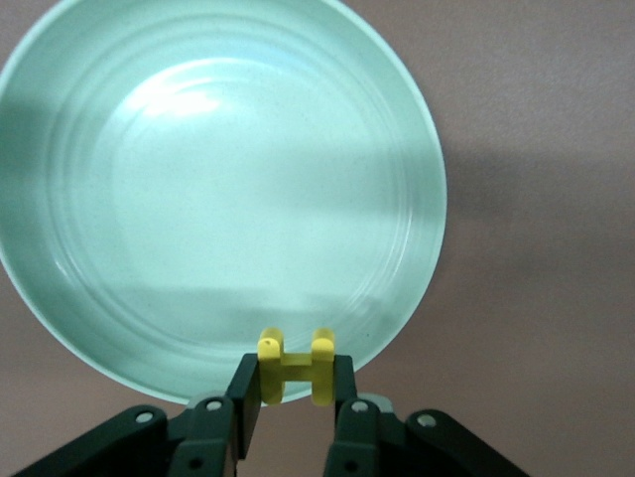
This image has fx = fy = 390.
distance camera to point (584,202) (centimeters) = 20.3
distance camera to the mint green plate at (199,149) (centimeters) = 18.1
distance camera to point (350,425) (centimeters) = 10.7
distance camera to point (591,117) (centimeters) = 18.9
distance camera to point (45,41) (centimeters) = 14.6
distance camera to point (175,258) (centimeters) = 19.6
